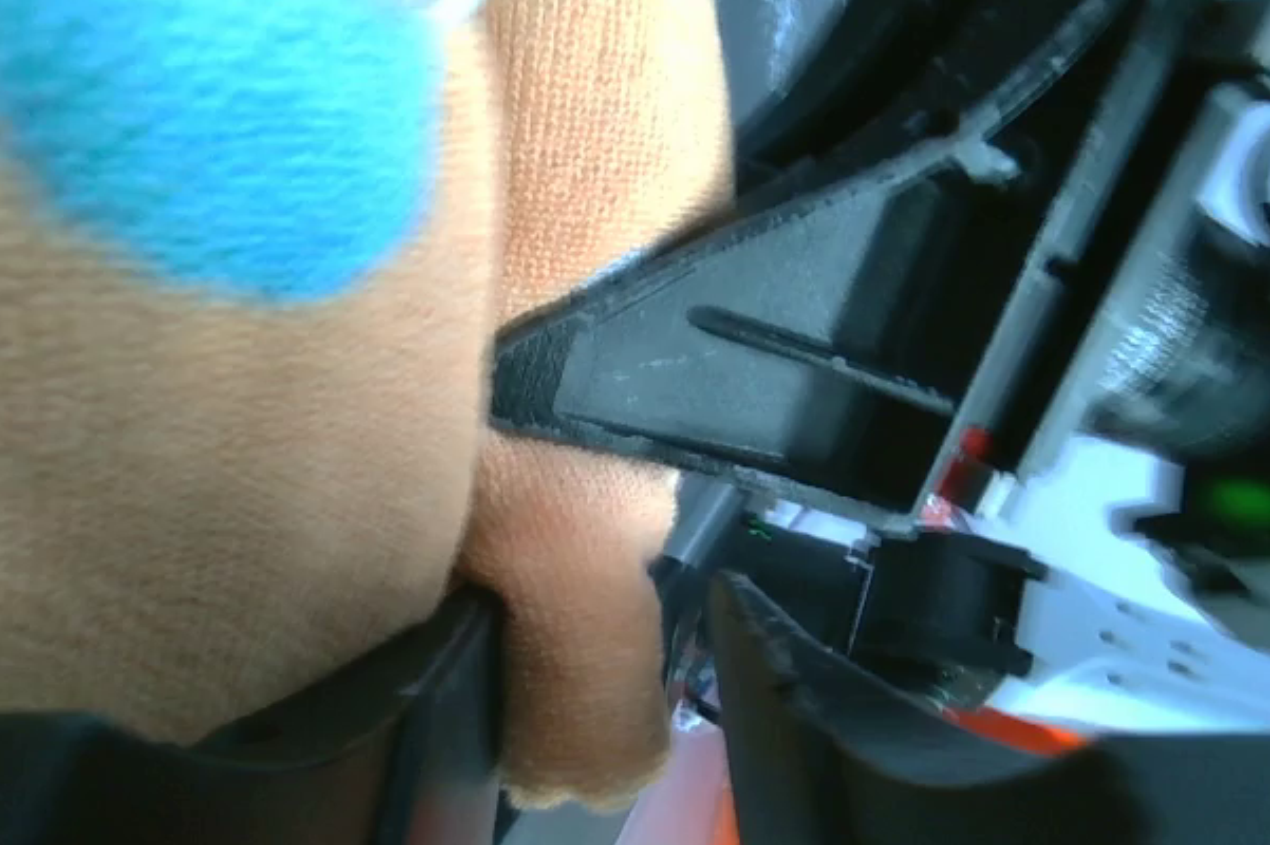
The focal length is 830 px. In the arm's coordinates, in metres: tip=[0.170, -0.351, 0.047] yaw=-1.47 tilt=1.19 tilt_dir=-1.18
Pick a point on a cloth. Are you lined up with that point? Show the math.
Cloth: pixel (256, 210)
Spot straight below the gripper: (613, 593)
Error right in the picture ≈ -0.042 m
Error up in the picture ≈ 0.078 m
Picture right, in the arm's axes = (cos(yaw), sin(yaw)) = (cos(-1.47), sin(-1.47)) = (0.101, -0.995)
Picture up, in the arm's axes = (-sin(yaw), cos(yaw)) = (0.995, 0.101)
Move = error right * picture right + error up * picture up = -0.042 * (0.101, -0.995) + 0.078 * (0.995, 0.101) = (0.073, 0.050) m
Target = tip + move = (0.170, -0.351) + (0.073, 0.050) = (0.243, -0.301) m
Distance to move = sqrt(0.073^2 + 0.050^2) = 0.088 m
Lined up (within 0.02 m)? 0.088 >= 0.02, so no
